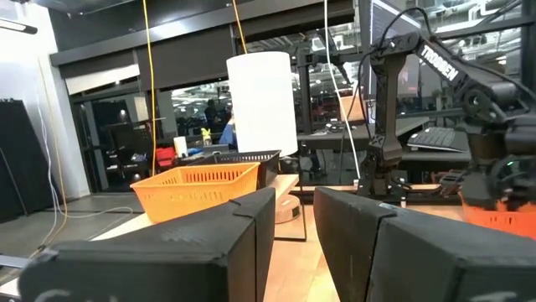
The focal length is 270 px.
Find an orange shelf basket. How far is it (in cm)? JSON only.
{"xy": [188, 189], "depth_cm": 36.9}
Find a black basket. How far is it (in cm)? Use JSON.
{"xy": [270, 171], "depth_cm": 49.4}
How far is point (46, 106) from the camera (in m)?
3.553
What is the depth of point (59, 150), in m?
3.638
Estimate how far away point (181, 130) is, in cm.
341.7
